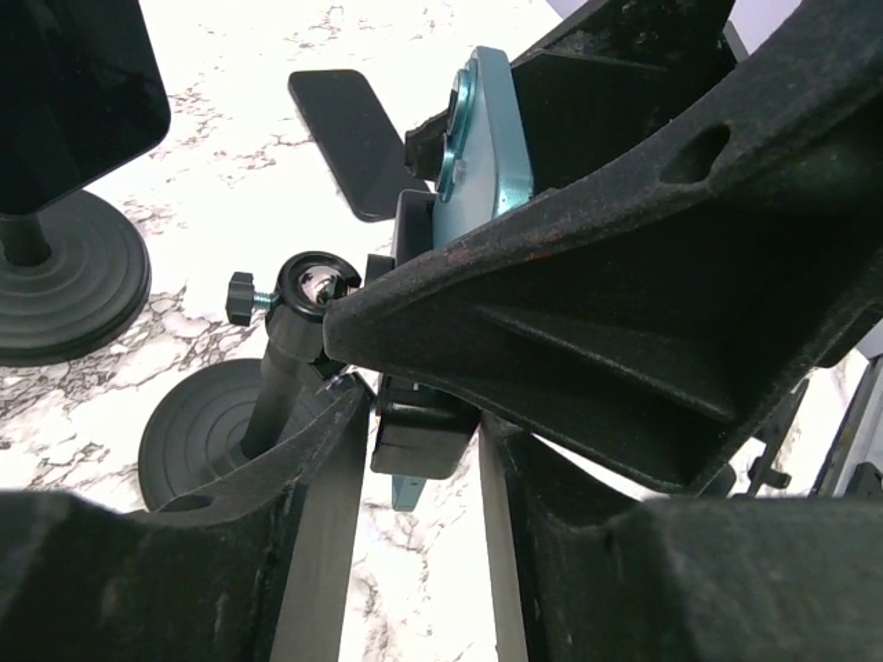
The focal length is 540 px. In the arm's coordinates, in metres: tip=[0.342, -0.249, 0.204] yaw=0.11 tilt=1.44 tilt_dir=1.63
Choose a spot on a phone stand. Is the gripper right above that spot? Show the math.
Phone stand: pixel (207, 442)
Going straight down, the gripper lands at: (422, 405)
Offset right in the picture ≈ -0.056 m
Offset up in the picture ≈ 0.038 m (measured parallel to the ground, though from here the point appears below the landing spot)
Picture right, in the arm's axes = (cos(yaw), sin(yaw)) = (cos(0.11), sin(0.11)) = (0.994, 0.110)
Picture up, in the arm's axes = (-sin(yaw), cos(yaw)) = (-0.110, 0.994)
Move = offset right × picture right + offset up × picture up = -0.056 × (0.994, 0.110) + 0.038 × (-0.110, 0.994) = (-0.060, 0.032) m
New position = tip + move = (0.342, -0.249) + (-0.060, 0.032) = (0.282, -0.217) m
Distance to move = √((-0.060)² + 0.032²) = 0.068 m
Lined up (within 0.02 m)? 0.068 ≥ 0.02, so no
